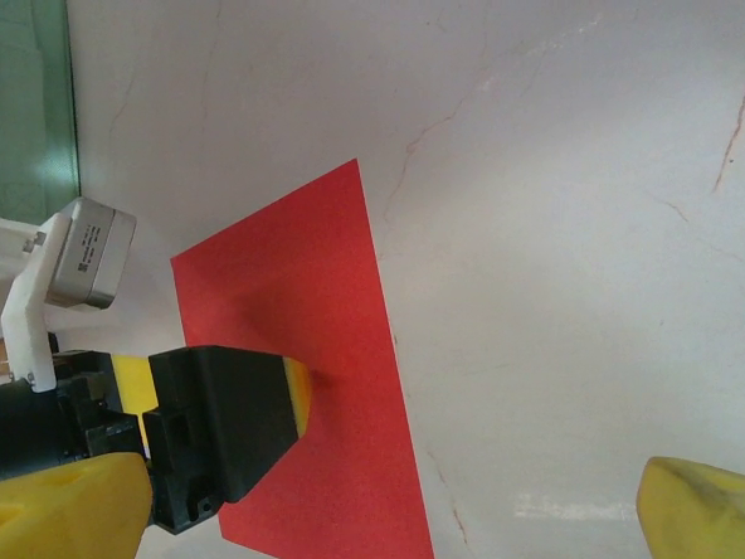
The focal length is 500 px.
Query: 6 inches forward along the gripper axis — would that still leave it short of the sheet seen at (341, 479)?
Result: No
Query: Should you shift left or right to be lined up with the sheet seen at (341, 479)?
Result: Left
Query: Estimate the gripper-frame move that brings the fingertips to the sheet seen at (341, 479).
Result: 1.0 inches to the left, then 4.4 inches down, then 4.2 inches forward
